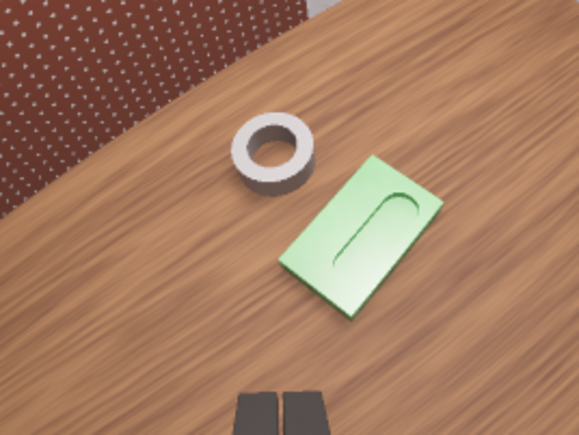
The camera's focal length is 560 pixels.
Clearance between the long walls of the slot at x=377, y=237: 23 millimeters
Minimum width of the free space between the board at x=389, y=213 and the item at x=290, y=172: 25 millimeters
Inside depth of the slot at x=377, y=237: 6 millimeters
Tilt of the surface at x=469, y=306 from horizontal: 0 degrees
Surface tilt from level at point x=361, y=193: 0 degrees
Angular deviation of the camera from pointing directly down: 27 degrees
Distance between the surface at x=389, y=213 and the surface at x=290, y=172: 64 millimeters
